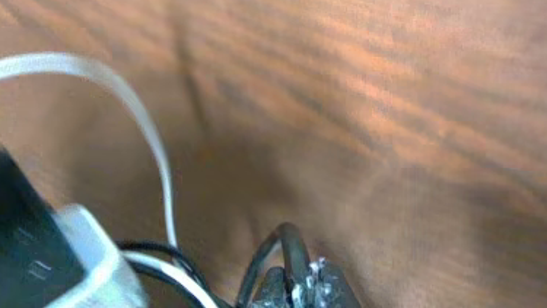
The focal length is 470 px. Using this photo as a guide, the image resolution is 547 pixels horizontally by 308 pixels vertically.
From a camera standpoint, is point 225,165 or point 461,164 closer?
point 461,164

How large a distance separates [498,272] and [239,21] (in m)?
0.199

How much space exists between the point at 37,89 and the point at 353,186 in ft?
0.701

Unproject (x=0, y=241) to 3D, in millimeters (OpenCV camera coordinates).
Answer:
(-88, 28, 156)

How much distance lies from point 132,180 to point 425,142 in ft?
0.524

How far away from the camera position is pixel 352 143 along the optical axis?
0.798ft

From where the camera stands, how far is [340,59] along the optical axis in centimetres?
26.3

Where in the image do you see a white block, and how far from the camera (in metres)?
[75,297], 0.141 metres

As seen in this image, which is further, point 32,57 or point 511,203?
point 32,57

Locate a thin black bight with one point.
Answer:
[273, 247]

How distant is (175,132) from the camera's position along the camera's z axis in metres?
0.272

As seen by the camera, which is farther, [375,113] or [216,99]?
[216,99]

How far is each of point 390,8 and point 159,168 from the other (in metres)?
0.159

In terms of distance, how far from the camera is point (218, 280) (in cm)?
23.5

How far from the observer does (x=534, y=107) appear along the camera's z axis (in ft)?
0.741

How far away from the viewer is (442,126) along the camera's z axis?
234mm

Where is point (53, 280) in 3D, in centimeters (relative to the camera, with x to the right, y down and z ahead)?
(-6.4, 3.7, 14.2)

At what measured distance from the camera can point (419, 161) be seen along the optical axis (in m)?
0.231

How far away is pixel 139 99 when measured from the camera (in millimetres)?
287
